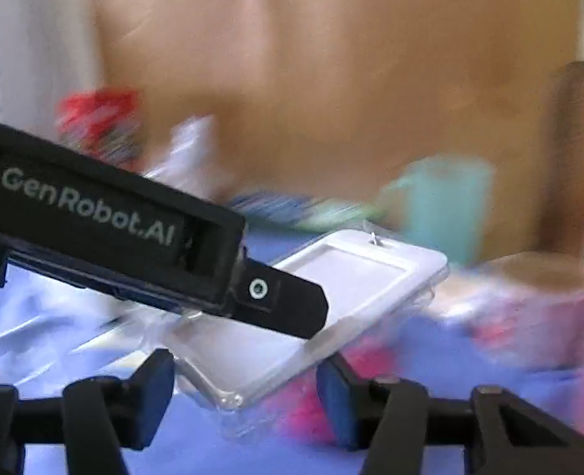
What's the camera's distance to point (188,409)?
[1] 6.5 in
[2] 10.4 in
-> 2
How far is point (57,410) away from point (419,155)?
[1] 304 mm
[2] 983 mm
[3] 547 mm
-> 3
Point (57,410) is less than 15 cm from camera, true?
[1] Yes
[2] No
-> 1
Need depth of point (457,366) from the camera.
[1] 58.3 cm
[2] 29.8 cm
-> 2
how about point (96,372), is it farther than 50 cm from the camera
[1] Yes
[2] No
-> 2
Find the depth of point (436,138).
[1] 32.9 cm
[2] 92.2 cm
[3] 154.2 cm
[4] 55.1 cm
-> 4
